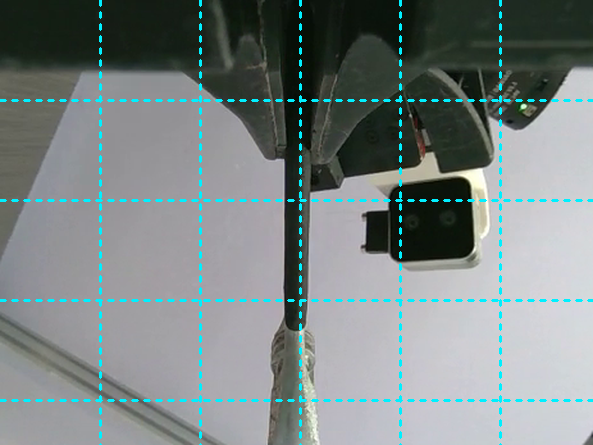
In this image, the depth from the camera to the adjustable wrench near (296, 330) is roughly 0.133 m.
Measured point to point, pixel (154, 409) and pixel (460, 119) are 0.795 m apart.
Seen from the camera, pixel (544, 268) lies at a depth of 0.703 m.
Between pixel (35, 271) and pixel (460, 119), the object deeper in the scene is pixel (35, 271).
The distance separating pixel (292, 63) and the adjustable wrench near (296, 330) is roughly 0.067 m.
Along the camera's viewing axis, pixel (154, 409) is 0.839 m out.
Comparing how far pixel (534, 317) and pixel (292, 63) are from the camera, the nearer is pixel (292, 63).
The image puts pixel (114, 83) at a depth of 0.759 m.
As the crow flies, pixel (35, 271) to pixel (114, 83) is 0.335 m.
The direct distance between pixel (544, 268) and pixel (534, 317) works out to 0.072 m.
